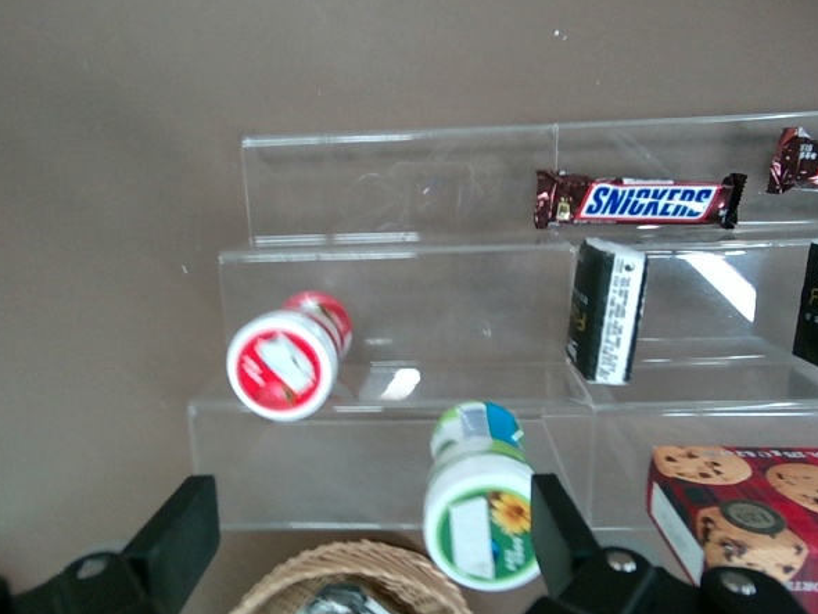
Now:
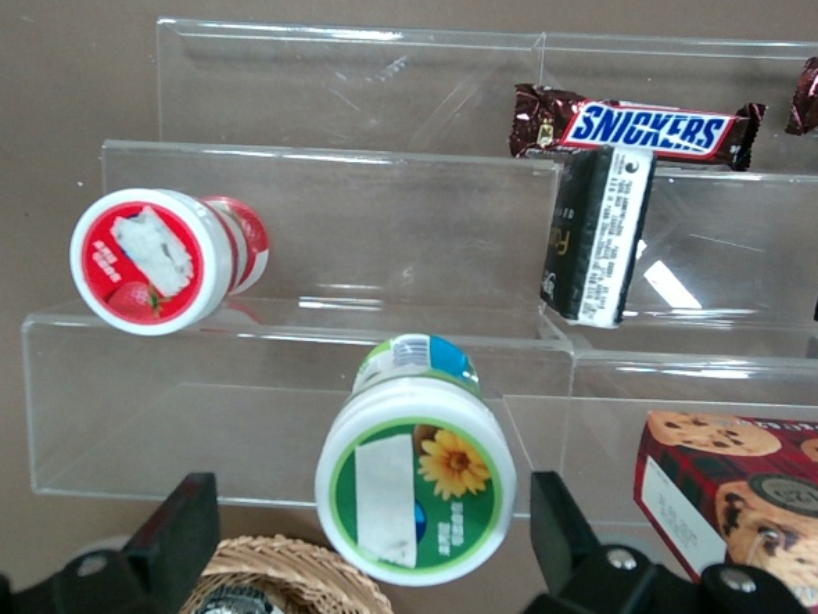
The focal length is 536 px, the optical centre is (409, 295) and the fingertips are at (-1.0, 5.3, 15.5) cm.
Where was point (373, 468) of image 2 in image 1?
[462, 519]
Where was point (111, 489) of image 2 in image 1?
[258, 522]
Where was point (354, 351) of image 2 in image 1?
[429, 415]
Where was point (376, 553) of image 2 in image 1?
[466, 571]
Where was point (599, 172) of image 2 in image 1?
[605, 272]
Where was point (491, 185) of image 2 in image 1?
[521, 265]
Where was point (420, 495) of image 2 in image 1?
[494, 535]
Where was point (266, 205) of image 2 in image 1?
[346, 295]
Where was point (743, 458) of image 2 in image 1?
[720, 486]
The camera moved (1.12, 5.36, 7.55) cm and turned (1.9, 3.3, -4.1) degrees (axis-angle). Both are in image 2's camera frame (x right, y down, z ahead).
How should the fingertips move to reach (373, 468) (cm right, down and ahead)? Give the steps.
In image 1: (462, 519)
Lens distortion: small
Without the rotation = (462, 519) rotated by (-1.9, -3.3, 4.1) degrees = (415, 542)
Disparity in y = 542 - 468 = 74 px
Pixels from centre = 542 - 295 = 247 px
Depth = (focal length × move down - pixels from centre × move ahead) / disparity = (536 × 5.36 - 247 × 7.55) / 74 = (2872.96 - 1864.85) / 74 = 1008.11 / 74 = 13.6 cm
Right of the camera = (x - centre x) × depth / focal length = (373 - 409) × 13.6 / 536 = -0.9 cm
Down from the camera = (y - centre y) × depth / focal length = (468 - 295) × 13.6 / 536 = 4.4 cm
From the fingertips = (right, down, depth) - fingertips = (-0.9, 4.4, 13.6) - (-1.0, 5.3, 15.5) = (0.1, -0.9, -1.9) cm
Between the fingers? maybe
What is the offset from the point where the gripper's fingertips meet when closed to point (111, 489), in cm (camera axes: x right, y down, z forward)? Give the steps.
In image 1: (258, 522)
Lens distortion: small
Without the rotation = (258, 522) rotated by (-1.9, -3.3, 4.1) degrees = (204, 535)
Disparity in x = 204 - 111 = 93 px
Pixels from centre = 204 - 409 = -205 px
Depth = (focal length × move right - pixels from centre × move ahead) / disparity = (536 × 1.12 - (-205) × 7.55) / 93 = (600.32 - (-1547.75)) / 93 = 2148.07 / 93 = 23.1 cm
Right of the camera ≈ -13.0 cm
Down from the camera ≈ 8.5 cm
From the fingertips = (right, down, depth) - fingertips = (-13.0, 8.5, 23.1) - (-1.0, 5.3, 15.5) = (-12.0, 3.2, 7.6) cm
Between the fingers? no
